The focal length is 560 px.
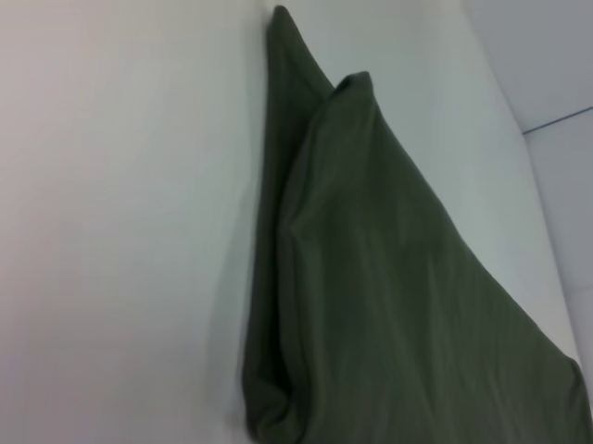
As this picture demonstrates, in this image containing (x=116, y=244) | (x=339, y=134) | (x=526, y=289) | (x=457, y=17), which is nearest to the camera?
(x=116, y=244)

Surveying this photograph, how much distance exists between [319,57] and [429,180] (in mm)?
175

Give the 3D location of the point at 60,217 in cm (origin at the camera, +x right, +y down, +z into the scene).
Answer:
(-6.0, -0.2, 14.8)

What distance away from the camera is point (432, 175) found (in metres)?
0.486

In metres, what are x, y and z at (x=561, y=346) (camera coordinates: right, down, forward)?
(0.384, 0.171, 0.806)

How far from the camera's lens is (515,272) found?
67.6cm

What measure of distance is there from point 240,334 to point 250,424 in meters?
0.030

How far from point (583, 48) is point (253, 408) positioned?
1096mm

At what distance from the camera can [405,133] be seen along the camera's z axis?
45.6 centimetres

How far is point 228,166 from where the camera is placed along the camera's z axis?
224 mm

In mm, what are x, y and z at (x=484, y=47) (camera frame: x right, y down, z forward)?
(360, -332, 1057)

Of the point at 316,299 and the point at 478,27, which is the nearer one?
the point at 316,299

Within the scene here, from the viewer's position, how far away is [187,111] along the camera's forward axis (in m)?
0.212

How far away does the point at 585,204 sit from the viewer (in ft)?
3.524

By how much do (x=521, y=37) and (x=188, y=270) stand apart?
1.032 metres

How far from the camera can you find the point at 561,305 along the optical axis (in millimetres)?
933

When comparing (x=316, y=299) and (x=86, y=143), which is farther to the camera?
(x=316, y=299)

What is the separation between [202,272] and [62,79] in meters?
0.073

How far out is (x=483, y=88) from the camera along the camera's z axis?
3.025ft

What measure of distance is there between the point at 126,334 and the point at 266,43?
18.5cm

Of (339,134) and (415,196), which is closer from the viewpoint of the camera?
(339,134)

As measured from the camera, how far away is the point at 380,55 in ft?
1.529

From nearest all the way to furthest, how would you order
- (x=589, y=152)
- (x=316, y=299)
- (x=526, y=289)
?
1. (x=316, y=299)
2. (x=526, y=289)
3. (x=589, y=152)
